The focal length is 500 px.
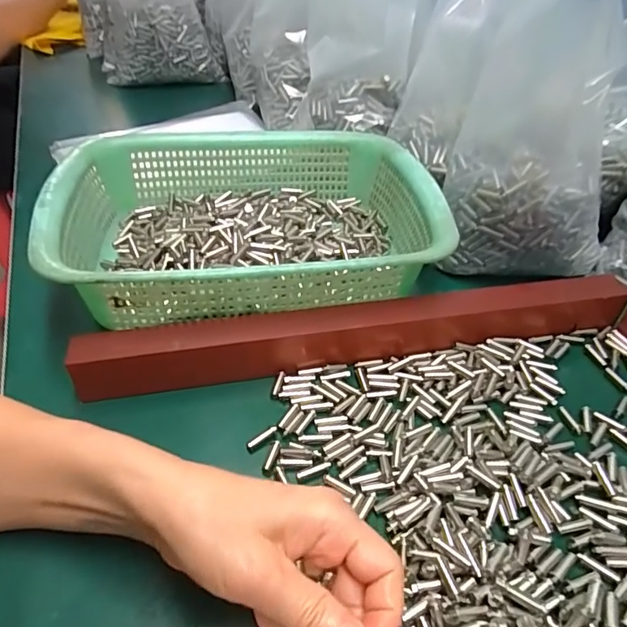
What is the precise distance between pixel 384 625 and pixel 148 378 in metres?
0.205

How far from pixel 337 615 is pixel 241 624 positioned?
0.063 meters

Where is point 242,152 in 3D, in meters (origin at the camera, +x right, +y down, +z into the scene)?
(-0.067, -0.153, 0.480)

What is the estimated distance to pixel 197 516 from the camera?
0.651 ft

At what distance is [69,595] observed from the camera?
0.236 m

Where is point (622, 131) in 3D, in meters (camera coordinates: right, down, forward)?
(0.266, -0.156, 0.429)

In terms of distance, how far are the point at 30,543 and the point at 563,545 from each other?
0.278 meters

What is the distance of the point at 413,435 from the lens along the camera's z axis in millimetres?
306

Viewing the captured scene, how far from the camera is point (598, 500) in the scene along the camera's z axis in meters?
0.277

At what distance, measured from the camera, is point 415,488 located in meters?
0.275

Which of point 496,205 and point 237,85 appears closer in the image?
point 496,205

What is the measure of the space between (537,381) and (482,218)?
13.5 cm

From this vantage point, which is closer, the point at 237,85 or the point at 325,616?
the point at 325,616

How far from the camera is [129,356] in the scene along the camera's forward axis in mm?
312

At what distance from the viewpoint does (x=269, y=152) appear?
485mm

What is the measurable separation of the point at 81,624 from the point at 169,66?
750mm

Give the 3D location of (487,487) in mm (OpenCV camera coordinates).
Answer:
(99, 99, 279)

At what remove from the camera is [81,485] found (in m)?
0.227

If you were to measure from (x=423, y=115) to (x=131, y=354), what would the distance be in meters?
0.356

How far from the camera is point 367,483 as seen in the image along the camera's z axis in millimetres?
284

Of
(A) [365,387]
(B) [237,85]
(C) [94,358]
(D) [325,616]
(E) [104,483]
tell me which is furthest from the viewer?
(B) [237,85]

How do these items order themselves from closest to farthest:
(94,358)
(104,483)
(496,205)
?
(104,483) → (94,358) → (496,205)

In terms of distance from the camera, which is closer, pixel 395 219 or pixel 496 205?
pixel 496 205
